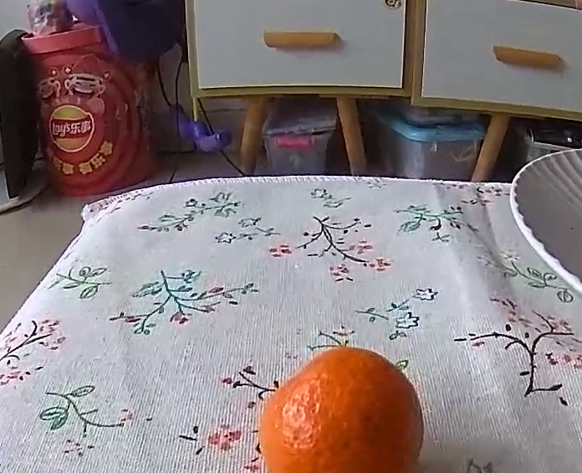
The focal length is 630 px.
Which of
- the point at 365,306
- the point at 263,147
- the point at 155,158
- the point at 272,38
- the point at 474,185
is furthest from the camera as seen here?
the point at 155,158

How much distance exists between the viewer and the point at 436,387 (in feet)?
0.63

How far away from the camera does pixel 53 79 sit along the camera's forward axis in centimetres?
113.6

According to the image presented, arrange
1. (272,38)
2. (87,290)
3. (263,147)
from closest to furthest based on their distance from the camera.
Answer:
1. (87,290)
2. (272,38)
3. (263,147)

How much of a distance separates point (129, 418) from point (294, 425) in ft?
0.23

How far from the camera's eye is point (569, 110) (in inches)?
41.66

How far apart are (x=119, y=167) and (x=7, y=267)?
0.32m

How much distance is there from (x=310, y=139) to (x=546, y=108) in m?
0.44

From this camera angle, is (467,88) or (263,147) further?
(263,147)

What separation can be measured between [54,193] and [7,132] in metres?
0.19

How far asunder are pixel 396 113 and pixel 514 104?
22.6cm

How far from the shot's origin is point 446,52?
1.04m

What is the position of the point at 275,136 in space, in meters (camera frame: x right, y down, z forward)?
(-0.030, -0.190, 1.178)

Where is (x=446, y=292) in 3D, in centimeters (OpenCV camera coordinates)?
(6.0, 2.1, 23.5)

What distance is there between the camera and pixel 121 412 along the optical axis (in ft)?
0.61

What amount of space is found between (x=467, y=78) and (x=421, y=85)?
8.1 centimetres

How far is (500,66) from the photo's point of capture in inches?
40.91

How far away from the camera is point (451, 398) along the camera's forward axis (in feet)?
0.61

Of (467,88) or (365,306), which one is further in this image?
(467,88)

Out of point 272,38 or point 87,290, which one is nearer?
point 87,290

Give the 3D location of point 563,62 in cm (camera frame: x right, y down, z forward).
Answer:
(47.3, -33.4, 102.0)

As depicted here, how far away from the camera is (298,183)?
0.34 meters

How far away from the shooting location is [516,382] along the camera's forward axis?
189 millimetres
